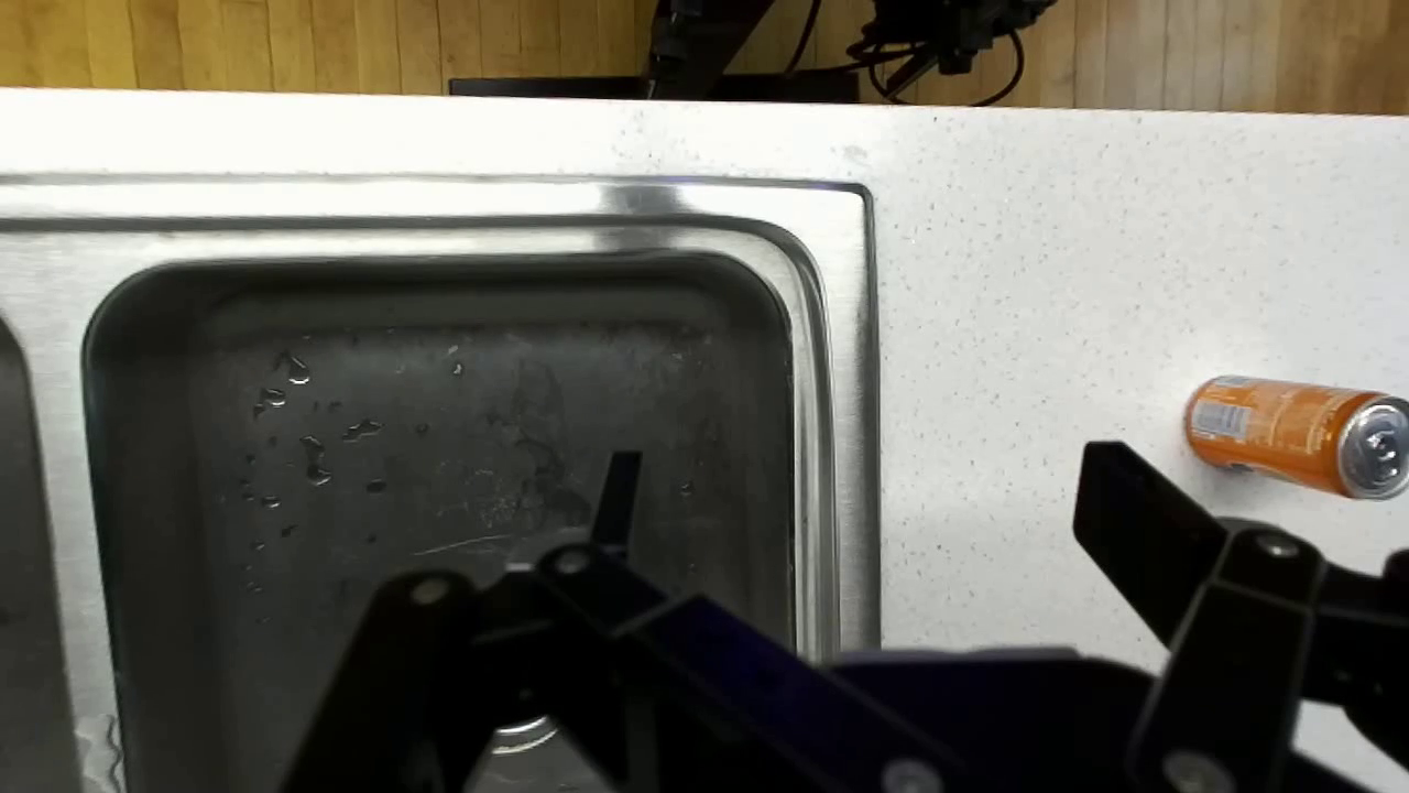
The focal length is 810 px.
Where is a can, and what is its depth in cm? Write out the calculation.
Pixel: (1318, 436)
Opposite edges: (1293, 481), (1304, 383)
Size in pixels = sqrt((1304 - 1293)^2 + (481 - 383)^2) = 99 px
True size: about 5.7 cm
Distance from the camera = focal length * true size / size in pixels = 810 * 5.7 / 99 = 46.6 cm
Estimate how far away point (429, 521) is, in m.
0.530
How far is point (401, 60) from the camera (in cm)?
130.4
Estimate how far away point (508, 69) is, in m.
1.335
